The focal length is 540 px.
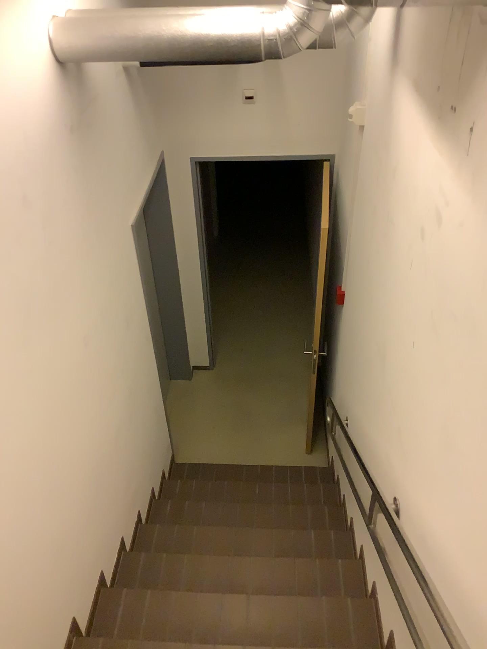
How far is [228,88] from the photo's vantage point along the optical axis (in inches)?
135

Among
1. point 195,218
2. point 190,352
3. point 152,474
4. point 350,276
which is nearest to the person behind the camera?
point 350,276

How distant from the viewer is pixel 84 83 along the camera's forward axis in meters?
2.16

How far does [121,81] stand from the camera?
8.85 ft

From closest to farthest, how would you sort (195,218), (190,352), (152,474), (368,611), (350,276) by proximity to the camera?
1. (368,611)
2. (350,276)
3. (152,474)
4. (195,218)
5. (190,352)

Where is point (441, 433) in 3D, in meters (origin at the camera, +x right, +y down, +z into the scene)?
(0.52, 0.30, 1.40)

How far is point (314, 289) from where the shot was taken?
11.9 ft

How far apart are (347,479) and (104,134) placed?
2.15m

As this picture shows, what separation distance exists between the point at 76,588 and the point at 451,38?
7.19 ft

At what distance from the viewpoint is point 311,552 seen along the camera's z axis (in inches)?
107

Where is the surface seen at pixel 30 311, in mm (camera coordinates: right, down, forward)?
(-658, -18, 1673)

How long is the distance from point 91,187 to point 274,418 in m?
2.81

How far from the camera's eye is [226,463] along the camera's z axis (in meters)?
4.06

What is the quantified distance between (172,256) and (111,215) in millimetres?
1641

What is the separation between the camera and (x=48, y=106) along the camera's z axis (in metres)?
1.81

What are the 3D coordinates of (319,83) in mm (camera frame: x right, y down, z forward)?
(490, -1487, 3426)

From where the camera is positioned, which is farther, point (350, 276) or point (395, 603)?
point (350, 276)

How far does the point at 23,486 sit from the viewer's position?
1609 mm

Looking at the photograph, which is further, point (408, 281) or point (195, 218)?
point (195, 218)

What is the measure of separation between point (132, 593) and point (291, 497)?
133cm

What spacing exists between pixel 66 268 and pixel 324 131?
2236 mm

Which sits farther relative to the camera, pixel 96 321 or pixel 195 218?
pixel 195 218

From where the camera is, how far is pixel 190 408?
15.3 feet
